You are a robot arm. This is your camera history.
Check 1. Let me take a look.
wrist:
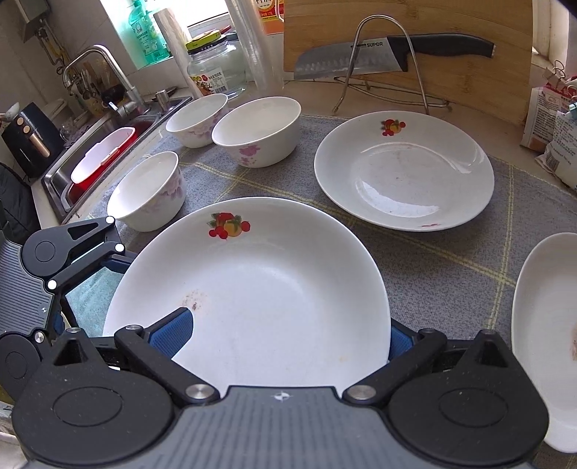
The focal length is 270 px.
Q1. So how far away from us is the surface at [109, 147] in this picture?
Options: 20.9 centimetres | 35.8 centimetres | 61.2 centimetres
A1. 61.2 centimetres

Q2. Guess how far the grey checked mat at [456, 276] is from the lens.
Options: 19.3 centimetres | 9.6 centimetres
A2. 19.3 centimetres

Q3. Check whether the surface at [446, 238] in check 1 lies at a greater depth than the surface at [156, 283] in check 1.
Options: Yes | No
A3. Yes

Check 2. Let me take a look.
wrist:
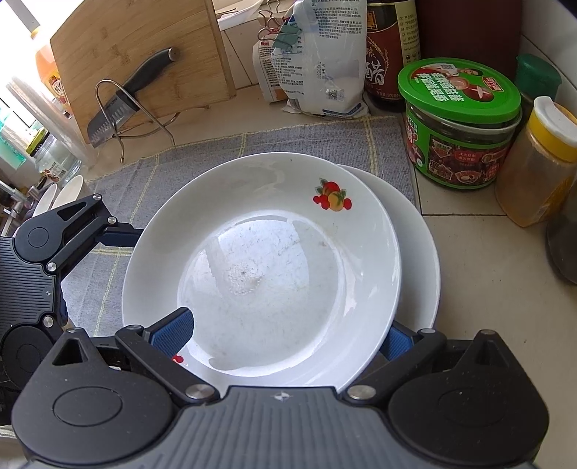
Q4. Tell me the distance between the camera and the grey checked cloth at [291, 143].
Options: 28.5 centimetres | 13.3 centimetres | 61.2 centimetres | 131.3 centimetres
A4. 28.5 centimetres

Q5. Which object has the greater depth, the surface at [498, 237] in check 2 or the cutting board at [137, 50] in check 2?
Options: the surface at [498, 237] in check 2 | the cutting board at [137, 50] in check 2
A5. the cutting board at [137, 50] in check 2

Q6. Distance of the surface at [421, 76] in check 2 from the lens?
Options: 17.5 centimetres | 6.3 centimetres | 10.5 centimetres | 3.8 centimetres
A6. 17.5 centimetres

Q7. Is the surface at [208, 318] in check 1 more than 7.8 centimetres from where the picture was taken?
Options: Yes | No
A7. Yes

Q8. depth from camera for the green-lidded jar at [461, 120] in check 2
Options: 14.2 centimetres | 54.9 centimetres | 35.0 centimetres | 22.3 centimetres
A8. 14.2 centimetres

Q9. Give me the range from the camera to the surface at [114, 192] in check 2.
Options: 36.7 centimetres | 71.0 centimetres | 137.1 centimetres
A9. 36.7 centimetres

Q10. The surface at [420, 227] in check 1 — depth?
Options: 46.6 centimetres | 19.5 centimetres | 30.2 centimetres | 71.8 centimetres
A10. 19.5 centimetres

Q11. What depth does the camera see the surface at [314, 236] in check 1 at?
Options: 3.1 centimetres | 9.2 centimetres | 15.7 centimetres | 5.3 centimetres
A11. 15.7 centimetres

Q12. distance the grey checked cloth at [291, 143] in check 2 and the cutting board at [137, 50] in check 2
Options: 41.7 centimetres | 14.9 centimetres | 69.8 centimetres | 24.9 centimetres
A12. 24.9 centimetres

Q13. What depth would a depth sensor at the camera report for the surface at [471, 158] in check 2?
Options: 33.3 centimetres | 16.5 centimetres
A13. 16.5 centimetres

